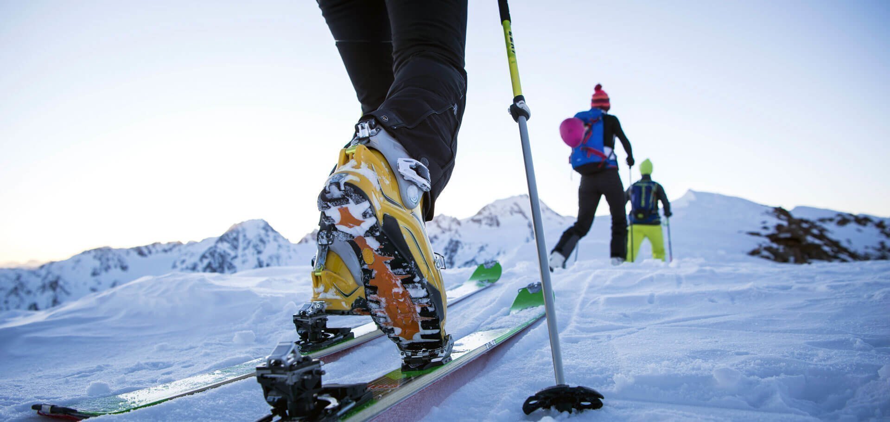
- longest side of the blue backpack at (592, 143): 0.55 m
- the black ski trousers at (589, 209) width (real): 0.47 m
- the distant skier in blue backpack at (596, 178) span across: 0.46 m
